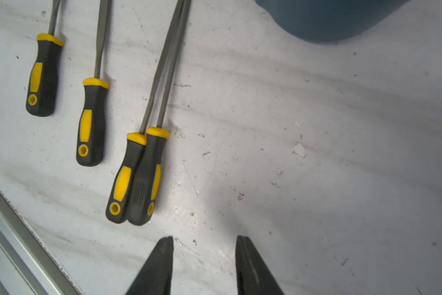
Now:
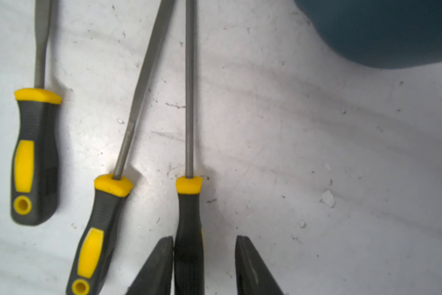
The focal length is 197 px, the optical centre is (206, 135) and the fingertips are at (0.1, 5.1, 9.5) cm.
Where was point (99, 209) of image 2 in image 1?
[129, 153]
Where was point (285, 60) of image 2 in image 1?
[257, 46]
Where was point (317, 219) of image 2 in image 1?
[292, 167]
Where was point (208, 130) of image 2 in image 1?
[203, 101]
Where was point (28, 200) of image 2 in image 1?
[86, 147]
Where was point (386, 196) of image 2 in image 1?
[352, 147]
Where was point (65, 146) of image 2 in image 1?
[109, 117]
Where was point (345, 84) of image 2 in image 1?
[306, 59]
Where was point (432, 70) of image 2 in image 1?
[379, 41]
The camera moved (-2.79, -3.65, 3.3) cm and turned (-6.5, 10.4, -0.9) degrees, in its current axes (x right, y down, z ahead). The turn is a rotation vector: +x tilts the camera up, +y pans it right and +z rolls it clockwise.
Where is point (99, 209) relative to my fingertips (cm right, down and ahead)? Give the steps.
In image 1: (129, 153)
Lens distortion: small
Corrected for the turn = (129, 153) rotated by (6.5, -10.4, 0.9) degrees = (84, 130)
Shift in y = 130 - 209 = -79 px
Pixels from centre = 130 - 135 = -5 px
Depth = (focal length × move down - pixels from centre × move ahead) / shift = (197 × (-3.65) - (-5) × 3.3) / (-79) = (-719.05 - (-16.5)) / (-79) = -702.55 / (-79) = 8.9 cm
Right of the camera ≈ -4.8 cm
Down from the camera ≈ 3.1 cm
Offset = (right, down, depth) - fingertips = (-4.8, 3.1, 8.9) - (0.1, 5.1, 9.5) = (-4.9, -2.0, -0.6) cm
Between the fingers? no
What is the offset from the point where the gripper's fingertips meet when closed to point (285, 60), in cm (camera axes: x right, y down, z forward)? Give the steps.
In image 1: (257, 46)
Lens distortion: small
Corrected for the turn = (257, 46) rotated by (6.5, -10.4, 0.9) degrees = (224, 21)
Shift in x = 224 - 285 = -61 px
Pixels from centre = 224 - 206 = 18 px
Depth = (focal length × move right - pixels from centre × move ahead) / shift = (197 × (-2.79) - 18 × 3.3) / (-61) = (-549.63 - 59.4) / (-61) = -609.03 / (-61) = 10.0 cm
Right of the camera ≈ 4.0 cm
Down from the camera ≈ -3.5 cm
Offset = (right, down, depth) - fingertips = (4.0, -3.5, 10.0) - (0.1, 5.1, 9.5) = (3.9, -8.6, 0.5) cm
Between the fingers? no
